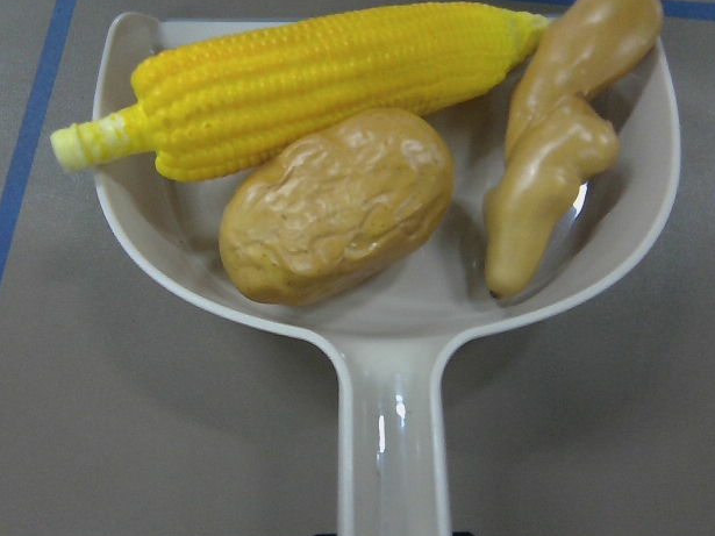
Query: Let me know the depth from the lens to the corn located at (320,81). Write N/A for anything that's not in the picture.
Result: 7.6 inches
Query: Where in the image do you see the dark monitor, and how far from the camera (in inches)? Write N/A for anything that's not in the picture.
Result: N/A
